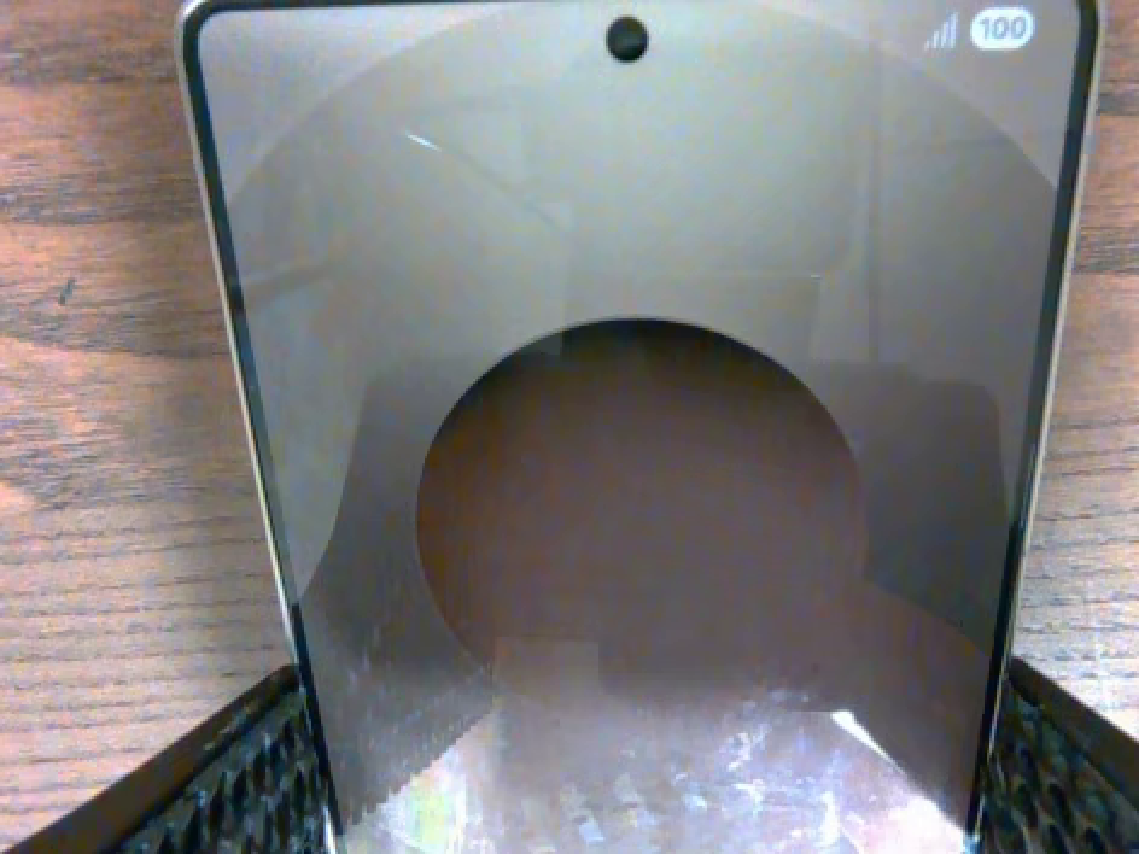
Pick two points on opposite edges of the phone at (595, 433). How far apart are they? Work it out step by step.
Real size ≈ 7.5 cm
Opposite edges: (249, 433), (1043, 433)
Size in the image = 1043 − 249 = 794 px
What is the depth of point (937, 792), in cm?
8.5
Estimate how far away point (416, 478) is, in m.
0.075
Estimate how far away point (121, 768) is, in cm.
10.1
